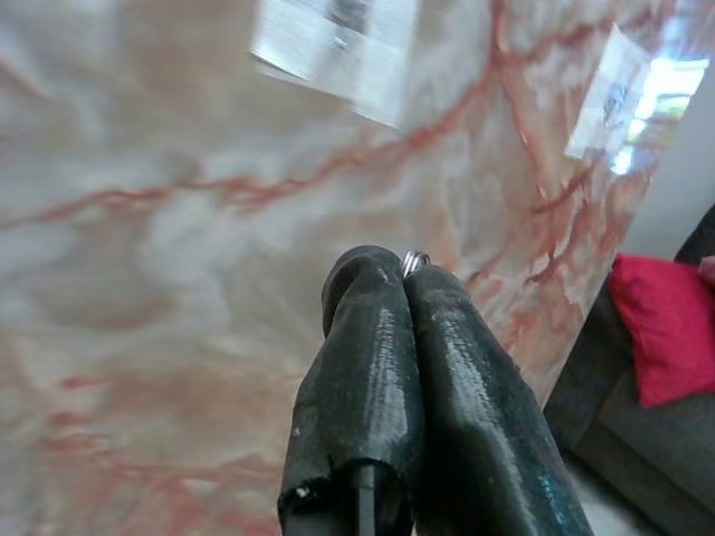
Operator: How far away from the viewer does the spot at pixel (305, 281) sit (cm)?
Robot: The spot at pixel (305, 281) sits 30.1 cm from the camera.
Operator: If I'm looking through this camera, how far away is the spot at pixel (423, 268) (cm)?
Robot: Looking through the camera, the spot at pixel (423, 268) is about 9.0 cm away.
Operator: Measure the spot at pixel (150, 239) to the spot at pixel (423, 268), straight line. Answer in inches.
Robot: Between the spot at pixel (150, 239) and the spot at pixel (423, 268), the distance is 7.1 in.
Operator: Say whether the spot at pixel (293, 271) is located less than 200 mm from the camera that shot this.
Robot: no
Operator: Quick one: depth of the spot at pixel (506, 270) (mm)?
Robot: The camera sees the spot at pixel (506, 270) at a depth of 466 mm.
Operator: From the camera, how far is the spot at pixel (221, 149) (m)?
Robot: From the viewpoint of this photo, the spot at pixel (221, 149) is 0.228 m away.
